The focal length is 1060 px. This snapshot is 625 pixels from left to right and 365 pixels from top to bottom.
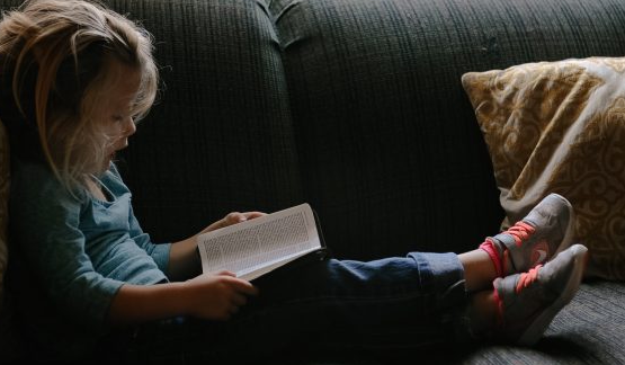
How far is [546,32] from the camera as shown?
2.00 meters

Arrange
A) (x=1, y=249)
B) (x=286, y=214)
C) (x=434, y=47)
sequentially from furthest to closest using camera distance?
(x=434, y=47) > (x=286, y=214) > (x=1, y=249)

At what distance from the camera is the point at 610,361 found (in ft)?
4.62

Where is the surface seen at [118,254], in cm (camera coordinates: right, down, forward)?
(-28, 10, 153)

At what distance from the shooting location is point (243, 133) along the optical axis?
181 centimetres

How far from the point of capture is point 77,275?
1395 millimetres

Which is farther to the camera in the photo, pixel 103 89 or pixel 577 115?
pixel 577 115

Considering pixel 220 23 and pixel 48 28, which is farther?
pixel 220 23

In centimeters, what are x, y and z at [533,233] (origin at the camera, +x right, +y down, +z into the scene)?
(34, 8, 164)

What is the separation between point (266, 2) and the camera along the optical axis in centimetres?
207

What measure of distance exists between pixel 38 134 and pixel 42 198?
0.09 metres

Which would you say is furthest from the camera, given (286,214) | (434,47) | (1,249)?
(434,47)

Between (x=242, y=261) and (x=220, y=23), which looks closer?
(x=242, y=261)

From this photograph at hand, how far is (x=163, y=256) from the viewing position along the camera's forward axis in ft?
5.37

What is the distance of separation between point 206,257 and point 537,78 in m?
0.67

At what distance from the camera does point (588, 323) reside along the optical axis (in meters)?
1.54

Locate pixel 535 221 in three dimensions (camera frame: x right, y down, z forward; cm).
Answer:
(35, 6, 166)

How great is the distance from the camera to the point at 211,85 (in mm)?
1814

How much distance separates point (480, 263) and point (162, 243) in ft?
1.66

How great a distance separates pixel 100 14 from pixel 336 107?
1.71 ft

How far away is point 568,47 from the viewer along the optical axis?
1.99 meters

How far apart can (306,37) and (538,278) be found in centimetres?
67

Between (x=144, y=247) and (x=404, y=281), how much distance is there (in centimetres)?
41
